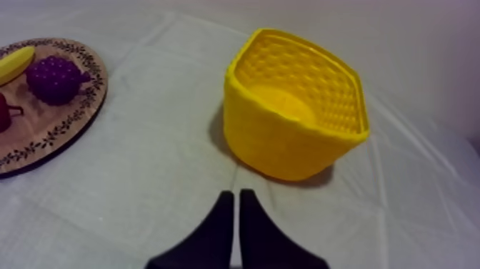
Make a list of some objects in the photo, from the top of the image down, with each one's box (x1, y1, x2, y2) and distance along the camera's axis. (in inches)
- yellow basket: [224, 29, 369, 181], 18.1 in
- round wooden plate: [0, 38, 108, 179], 10.8 in
- purple toy grapes: [26, 56, 91, 106], 11.4 in

